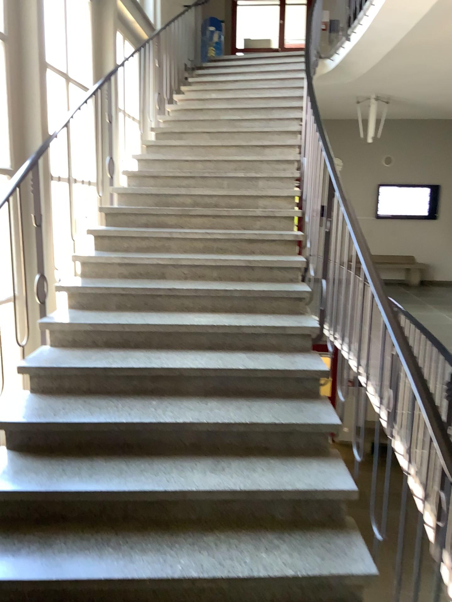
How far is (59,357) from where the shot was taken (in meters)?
2.69

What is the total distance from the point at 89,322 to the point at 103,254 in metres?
0.77

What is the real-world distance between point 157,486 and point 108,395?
2.09 ft

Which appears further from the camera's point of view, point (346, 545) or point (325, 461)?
point (325, 461)

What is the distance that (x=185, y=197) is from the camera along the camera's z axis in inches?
170

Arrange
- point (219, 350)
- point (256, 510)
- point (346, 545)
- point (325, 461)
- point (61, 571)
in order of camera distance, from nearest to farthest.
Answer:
point (61, 571)
point (346, 545)
point (256, 510)
point (325, 461)
point (219, 350)

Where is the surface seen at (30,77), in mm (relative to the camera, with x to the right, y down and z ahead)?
(-1303, -1454, 3371)

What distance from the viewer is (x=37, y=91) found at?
134 inches

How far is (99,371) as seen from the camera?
2594mm

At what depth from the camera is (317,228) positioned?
3.63 m

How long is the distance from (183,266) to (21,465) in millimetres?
1729

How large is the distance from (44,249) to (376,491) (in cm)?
243

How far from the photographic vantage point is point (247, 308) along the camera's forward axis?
316 cm

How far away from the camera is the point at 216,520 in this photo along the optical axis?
210 cm

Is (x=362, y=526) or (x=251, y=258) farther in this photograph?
(x=251, y=258)

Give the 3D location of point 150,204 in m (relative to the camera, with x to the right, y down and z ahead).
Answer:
(-0.63, -0.76, 4.24)

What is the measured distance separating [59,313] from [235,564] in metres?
1.85

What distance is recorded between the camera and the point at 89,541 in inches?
77.3

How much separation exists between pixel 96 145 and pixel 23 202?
0.78m

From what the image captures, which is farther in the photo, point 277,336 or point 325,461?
point 277,336

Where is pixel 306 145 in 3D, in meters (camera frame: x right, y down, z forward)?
(0.60, -1.10, 3.71)

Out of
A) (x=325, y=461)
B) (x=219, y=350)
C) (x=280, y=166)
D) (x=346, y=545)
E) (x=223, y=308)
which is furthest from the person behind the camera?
(x=280, y=166)

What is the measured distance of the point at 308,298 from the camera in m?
3.24
